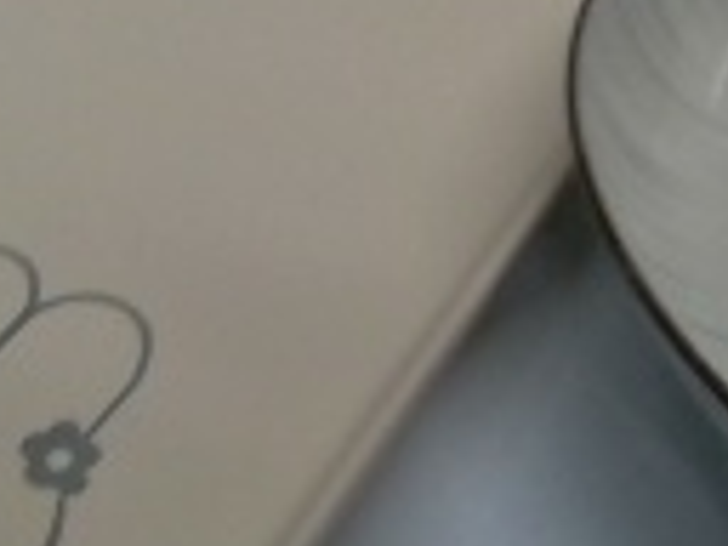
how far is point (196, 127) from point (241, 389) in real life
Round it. 6 centimetres
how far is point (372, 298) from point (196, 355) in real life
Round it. 3 centimetres
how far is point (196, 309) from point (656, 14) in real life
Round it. 9 centimetres
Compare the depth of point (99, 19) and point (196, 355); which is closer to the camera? point (196, 355)
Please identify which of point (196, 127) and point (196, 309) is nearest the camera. point (196, 309)
